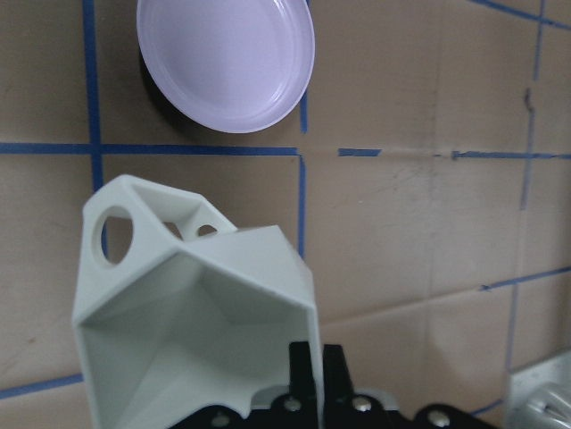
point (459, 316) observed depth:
28.7 in
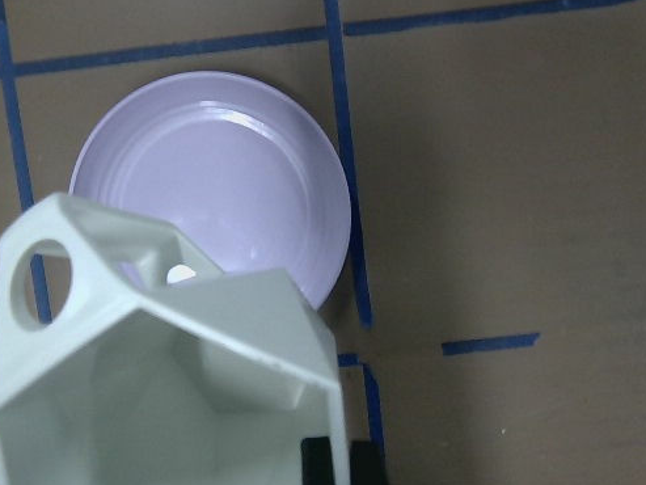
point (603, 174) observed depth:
17.8 in
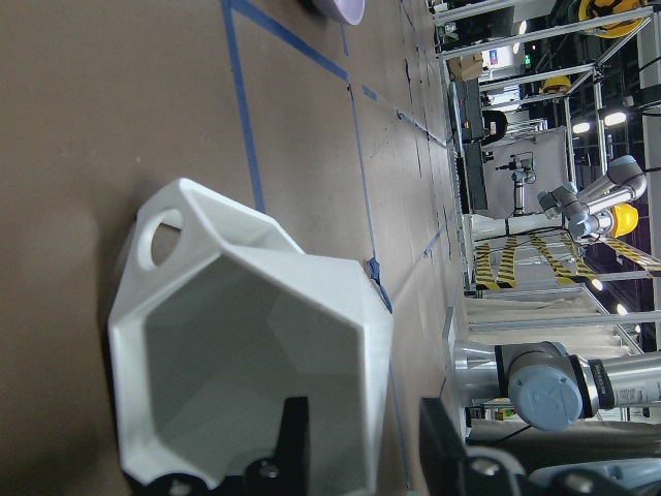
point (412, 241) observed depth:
29.2 in
